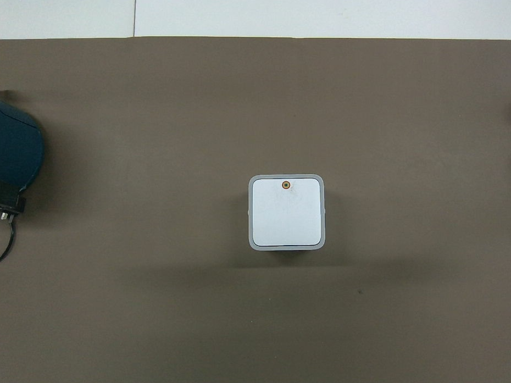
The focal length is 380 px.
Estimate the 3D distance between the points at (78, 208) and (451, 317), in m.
0.866
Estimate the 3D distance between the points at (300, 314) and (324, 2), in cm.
73.9
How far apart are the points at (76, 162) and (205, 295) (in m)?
0.432
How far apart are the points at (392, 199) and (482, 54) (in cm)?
41.0
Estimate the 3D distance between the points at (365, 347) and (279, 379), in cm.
19.8
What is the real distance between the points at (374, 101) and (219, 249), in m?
0.495
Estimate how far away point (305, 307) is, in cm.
83.5
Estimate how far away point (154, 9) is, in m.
0.913
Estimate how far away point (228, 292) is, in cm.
83.8
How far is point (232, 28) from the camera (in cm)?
90.5
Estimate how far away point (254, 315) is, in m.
0.832
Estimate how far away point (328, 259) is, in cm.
84.3
